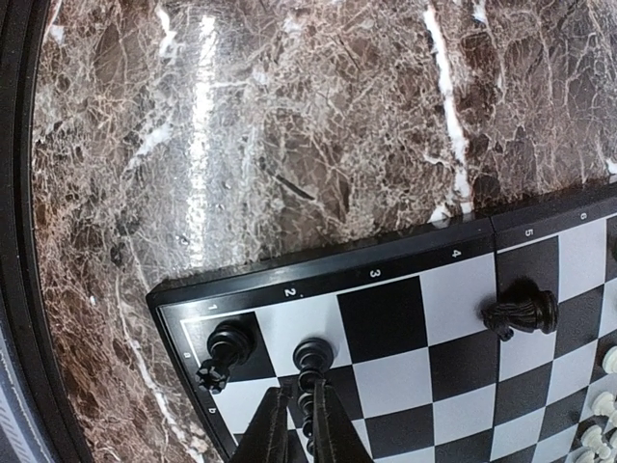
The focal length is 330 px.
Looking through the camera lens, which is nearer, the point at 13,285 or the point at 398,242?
the point at 398,242

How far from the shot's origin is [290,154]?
0.414 ft

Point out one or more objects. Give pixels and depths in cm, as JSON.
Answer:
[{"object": "black rook", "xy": [227, 352], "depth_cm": 11.5}, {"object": "board", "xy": [337, 278], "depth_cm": 11.8}]

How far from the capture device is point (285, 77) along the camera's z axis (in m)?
0.120

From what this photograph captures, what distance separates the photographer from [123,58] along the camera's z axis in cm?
12.2

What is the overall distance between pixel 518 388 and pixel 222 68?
0.196 m

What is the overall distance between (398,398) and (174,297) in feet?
0.341

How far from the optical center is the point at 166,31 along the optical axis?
0.118 metres

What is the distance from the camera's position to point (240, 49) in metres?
0.119

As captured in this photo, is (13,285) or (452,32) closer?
(452,32)

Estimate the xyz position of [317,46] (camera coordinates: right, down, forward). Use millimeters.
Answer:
(7, -73, 116)

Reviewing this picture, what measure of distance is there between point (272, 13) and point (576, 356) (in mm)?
214

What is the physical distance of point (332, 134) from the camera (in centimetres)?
12.3

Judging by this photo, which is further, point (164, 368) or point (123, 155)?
point (164, 368)

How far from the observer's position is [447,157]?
121 mm

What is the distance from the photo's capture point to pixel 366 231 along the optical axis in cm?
13.0

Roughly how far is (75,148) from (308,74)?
0.115 m

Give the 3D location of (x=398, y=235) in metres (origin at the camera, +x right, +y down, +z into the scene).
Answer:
(0.037, 0.001, 0.121)
